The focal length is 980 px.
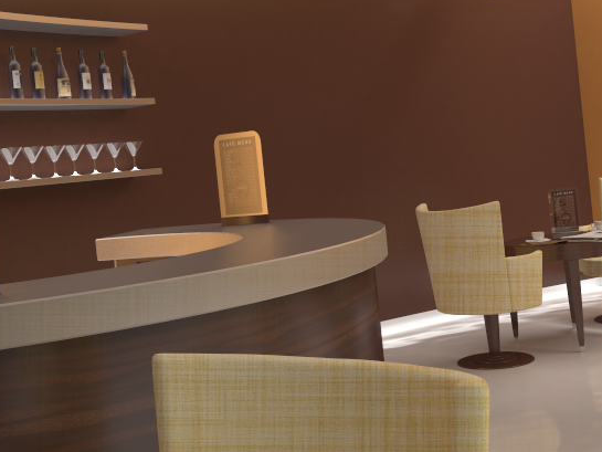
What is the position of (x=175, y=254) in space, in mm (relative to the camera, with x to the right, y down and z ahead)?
(-548, 124, 4287)

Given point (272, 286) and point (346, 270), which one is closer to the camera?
point (272, 286)

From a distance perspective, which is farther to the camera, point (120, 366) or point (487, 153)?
point (487, 153)

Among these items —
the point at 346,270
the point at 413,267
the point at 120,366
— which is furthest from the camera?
the point at 413,267

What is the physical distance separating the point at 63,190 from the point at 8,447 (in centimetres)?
351

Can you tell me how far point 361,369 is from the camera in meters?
1.72

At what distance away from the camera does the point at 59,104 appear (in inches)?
208

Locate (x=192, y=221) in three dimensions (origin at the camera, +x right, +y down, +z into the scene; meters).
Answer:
(-0.70, -0.03, 6.40)

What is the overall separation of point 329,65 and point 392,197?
1137 millimetres

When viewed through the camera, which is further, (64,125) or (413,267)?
(413,267)

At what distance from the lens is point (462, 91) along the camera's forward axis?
793 cm

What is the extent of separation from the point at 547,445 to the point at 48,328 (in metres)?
2.81

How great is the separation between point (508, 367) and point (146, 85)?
2828mm

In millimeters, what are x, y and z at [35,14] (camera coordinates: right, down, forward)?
(-1500, -1194, 5499)

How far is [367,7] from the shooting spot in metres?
7.43

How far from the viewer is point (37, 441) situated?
2.27 meters

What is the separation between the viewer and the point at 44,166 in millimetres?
5508

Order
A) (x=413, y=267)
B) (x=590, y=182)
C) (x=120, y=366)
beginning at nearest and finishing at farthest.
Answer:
(x=120, y=366) → (x=413, y=267) → (x=590, y=182)

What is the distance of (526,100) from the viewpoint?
8.25 meters

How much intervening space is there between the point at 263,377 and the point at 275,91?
525 centimetres

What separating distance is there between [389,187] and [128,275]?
5.14m

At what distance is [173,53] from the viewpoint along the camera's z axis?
6.32 metres

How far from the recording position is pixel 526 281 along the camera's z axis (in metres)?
5.84
